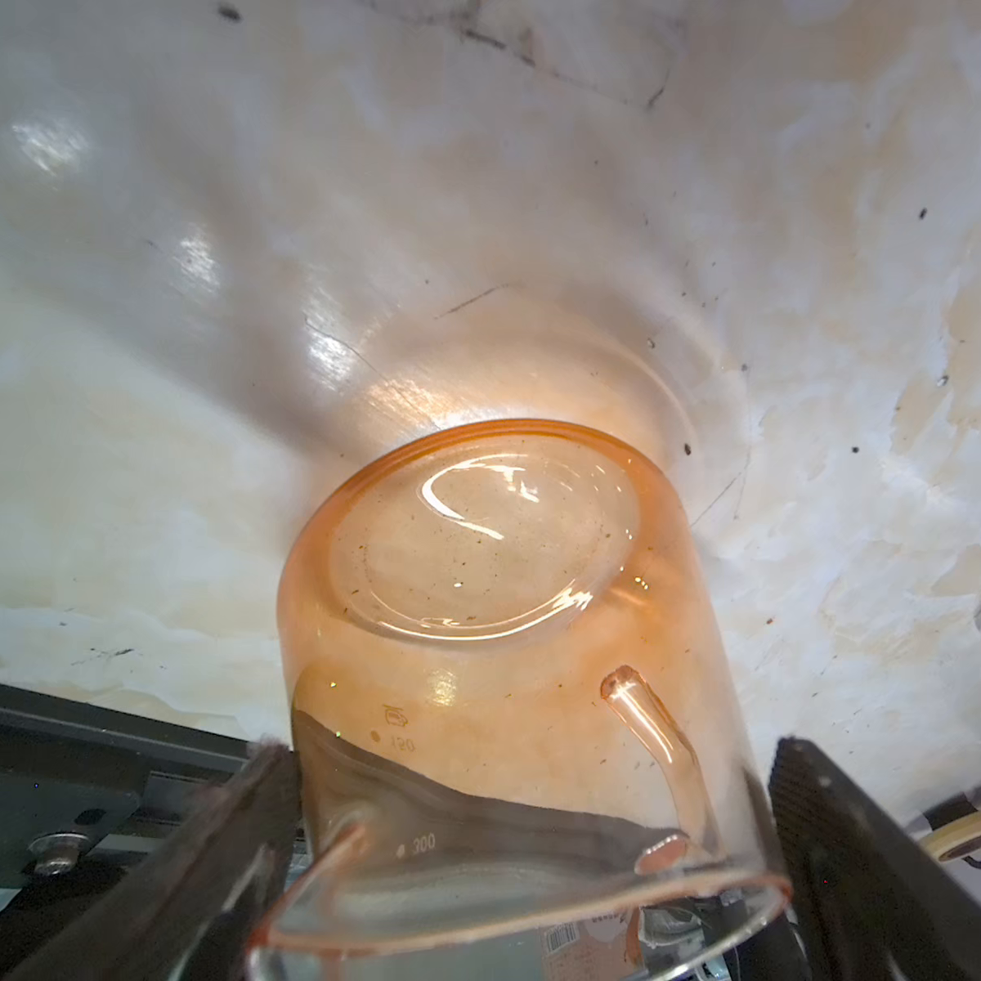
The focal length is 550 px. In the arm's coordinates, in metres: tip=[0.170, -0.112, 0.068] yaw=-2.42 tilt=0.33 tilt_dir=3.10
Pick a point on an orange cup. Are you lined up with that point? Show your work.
Orange cup: at (483, 544)
Going straight down, the gripper lands at: (470, 531)
Error right in the image ≈ 0.003 m
Error up in the image ≈ -0.005 m
Image right, in the arm's axes = (cos(yaw), sin(yaw)) = (cos(-2.42), sin(-2.42)) = (-0.751, -0.661)
Image up, in the arm's axes = (-sin(yaw), cos(yaw)) = (0.661, -0.751)
Move = error right × image right + error up × image up = 0.003 × (-0.751, -0.661) + (-0.005) × (0.661, -0.751) = (-0.006, 0.002) m
Target = tip + move = (0.170, -0.112) + (-0.006, 0.002) = (0.164, -0.110) m
Distance to move = √((-0.006)² + 0.002²) = 0.006 m
Lined up (within 0.02 m)? 0.006 < 0.02, so yes
